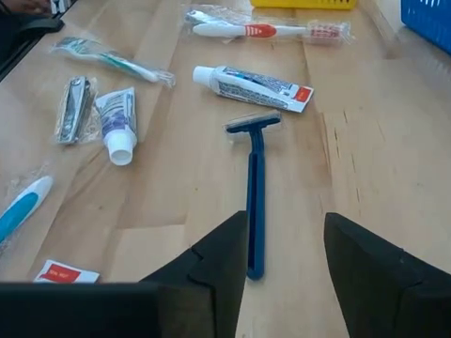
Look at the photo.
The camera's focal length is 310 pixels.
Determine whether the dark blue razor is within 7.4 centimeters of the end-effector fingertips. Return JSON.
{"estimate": false}

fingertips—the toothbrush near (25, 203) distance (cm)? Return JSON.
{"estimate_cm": 19.4}

